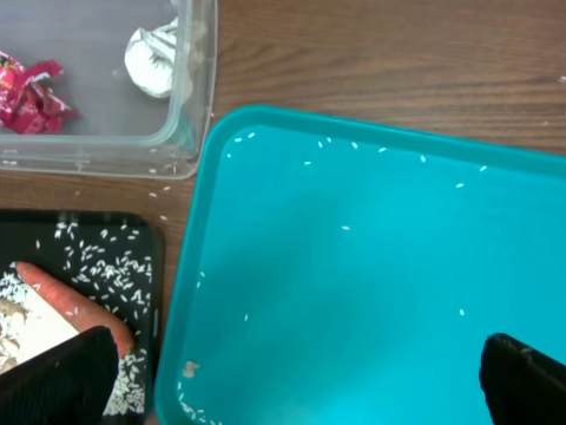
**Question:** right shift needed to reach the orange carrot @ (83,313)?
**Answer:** Nope

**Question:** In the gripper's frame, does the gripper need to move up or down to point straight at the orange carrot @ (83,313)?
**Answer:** Down

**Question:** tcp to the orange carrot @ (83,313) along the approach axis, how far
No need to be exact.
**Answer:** Approximately 7 inches

